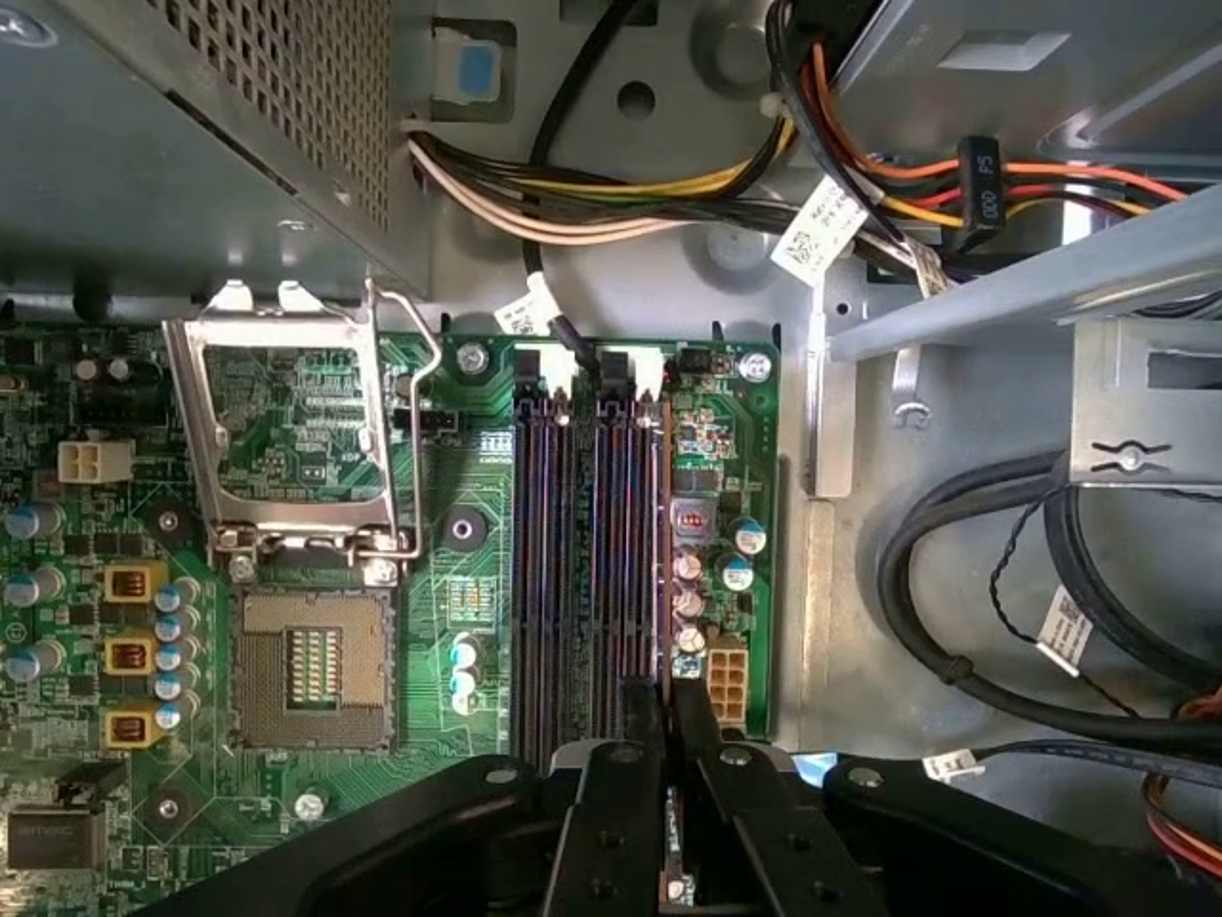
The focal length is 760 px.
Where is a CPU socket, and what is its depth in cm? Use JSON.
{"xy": [306, 660], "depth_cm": 19.4}
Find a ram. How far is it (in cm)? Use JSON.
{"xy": [665, 556], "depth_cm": 18.9}
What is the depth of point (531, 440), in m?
0.188
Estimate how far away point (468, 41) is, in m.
0.197
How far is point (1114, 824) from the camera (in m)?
0.214
